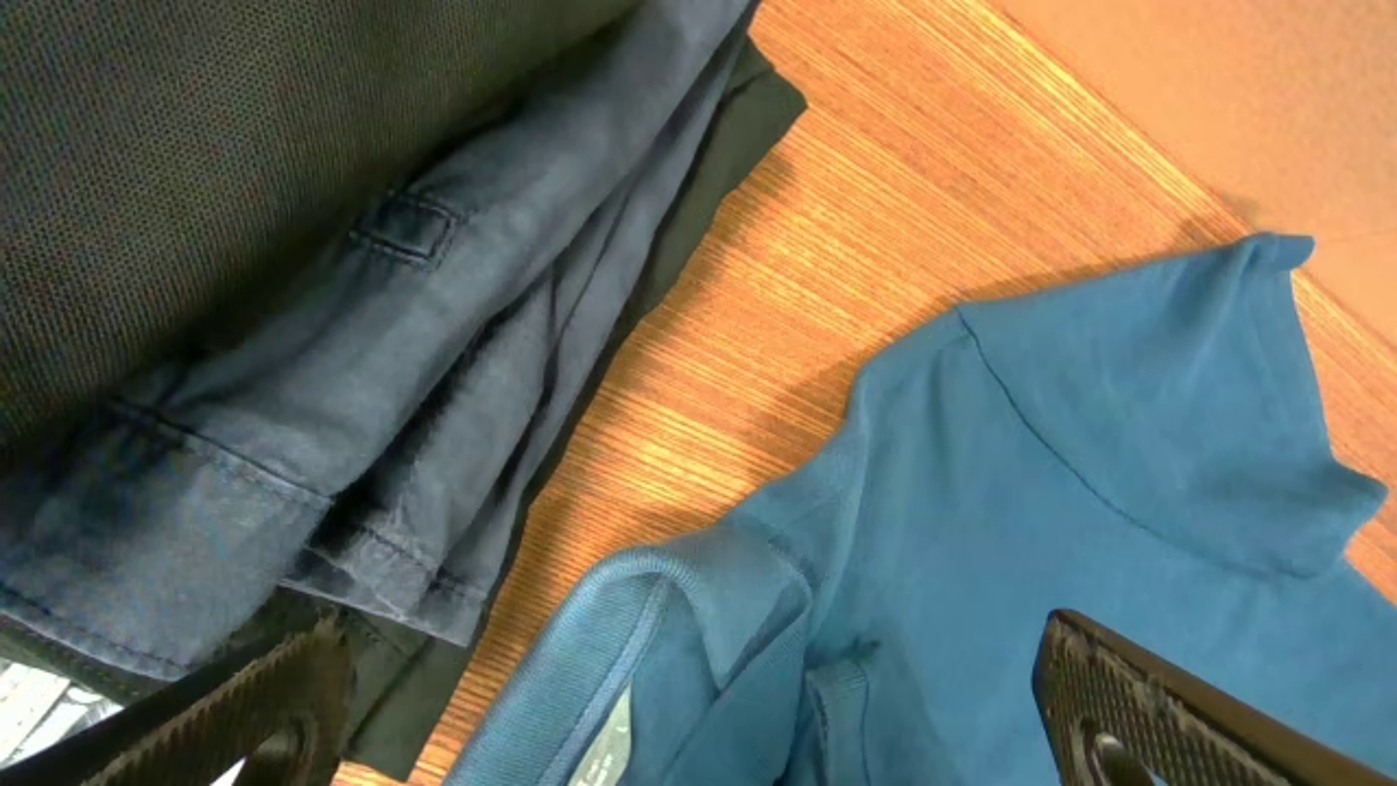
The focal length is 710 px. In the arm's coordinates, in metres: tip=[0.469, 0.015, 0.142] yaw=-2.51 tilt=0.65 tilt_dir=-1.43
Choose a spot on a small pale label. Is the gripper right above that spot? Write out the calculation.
Small pale label: pixel (607, 752)
Going straight down, the gripper lands at: (540, 540)
Offset right in the picture ~ 0.024 m
Offset up in the picture ~ -0.069 m
Picture right, in the arm's axes = (cos(yaw), sin(yaw)) = (cos(-2.51), sin(-2.51)) = (-0.807, -0.590)
Picture up, in the arm's axes = (-sin(yaw), cos(yaw)) = (0.590, -0.807)
Move = offset right * picture right + offset up * picture up = 0.024 * (-0.807, -0.590) + (-0.069) * (0.590, -0.807) = (-0.060, 0.042) m
New position = tip + move = (0.469, 0.015) + (-0.060, 0.042) = (0.409, 0.057) m
Distance to move = sqrt((-0.060)**2 + 0.042**2) = 0.073 m
Lined up (within 0.02 m)? 0.073 >= 0.02, so no
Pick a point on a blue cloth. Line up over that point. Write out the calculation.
Blue cloth: pixel (1075, 461)
Going straight down, the gripper lands at: (540, 540)
Offset right in the picture ~ 0.231 m
Offset up in the picture ~ 0.029 m
Picture right, in the arm's axes = (cos(yaw), sin(yaw)) = (cos(-2.51), sin(-2.51)) = (-0.807, -0.590)
Picture up, in the arm's axes = (-sin(yaw), cos(yaw)) = (0.590, -0.807)
Move = offset right * picture right + offset up * picture up = 0.231 * (-0.807, -0.590) + 0.029 * (0.590, -0.807) = (-0.169, -0.160) m
New position = tip + move = (0.469, 0.015) + (-0.169, -0.160) = (0.300, -0.145) m
Distance to move = sqrt((-0.169)**2 + (-0.160)**2) = 0.233 m
Lined up already (within 0.02 m)? 0.233 >= 0.02, so no
